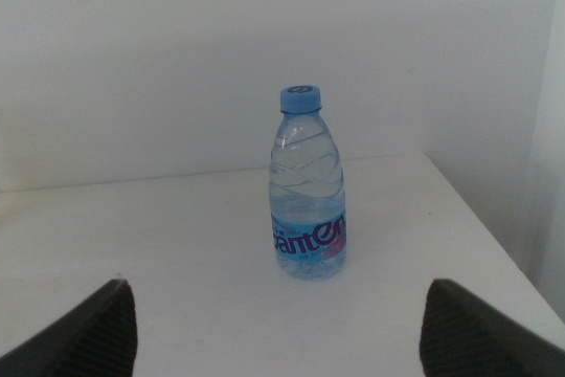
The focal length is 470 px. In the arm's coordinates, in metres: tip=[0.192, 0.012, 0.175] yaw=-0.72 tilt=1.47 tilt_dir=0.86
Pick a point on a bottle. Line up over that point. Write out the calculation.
Bottle: at (307, 190)
Spot straight below the gripper: below the picture
Gap right in the picture: about 0.026 m
Gap up in the picture: about 0.242 m
Picture right, in the arm's axes = (cos(yaw), sin(yaw)) = (cos(-0.72), sin(-0.72)) = (0.752, -0.659)
Picture up, in the arm's axes = (-sin(yaw), cos(yaw)) = (0.659, 0.752)
Move = gap right * picture right + gap up * picture up = 0.026 * (0.752, -0.659) + 0.242 * (0.659, 0.752) = (0.179, 0.165) m
Target = tip + move = (0.192, 0.012) + (0.179, 0.165) = (0.371, 0.177) m
Length of the move = sqrt(0.179^2 + 0.165^2) = 0.243 m
Lined up already (within 0.02 m)? 0.243 >= 0.02, so no
